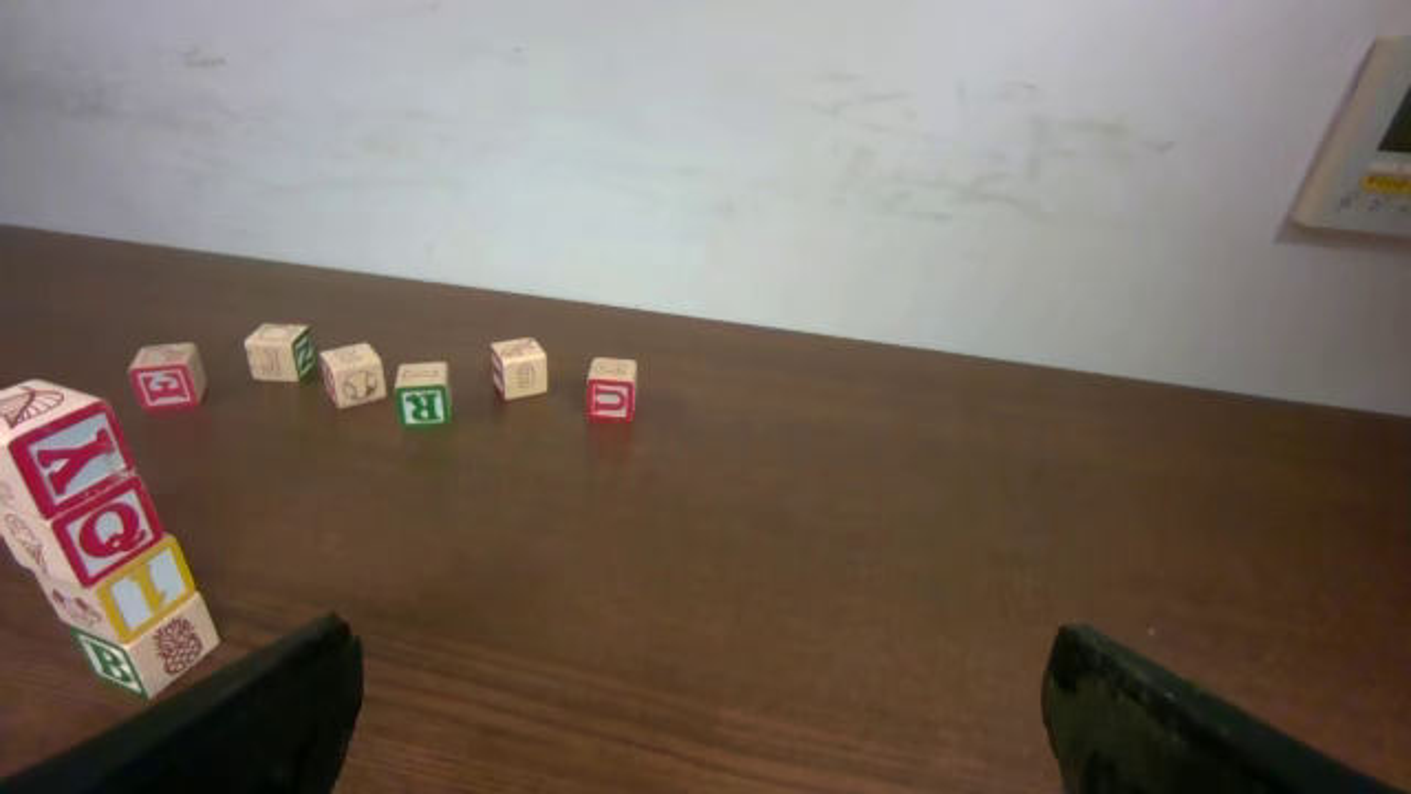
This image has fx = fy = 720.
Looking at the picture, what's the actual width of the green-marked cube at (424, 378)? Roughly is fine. My estimate is 32 mm.
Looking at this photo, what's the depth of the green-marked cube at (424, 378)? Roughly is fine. It's 445 mm away.
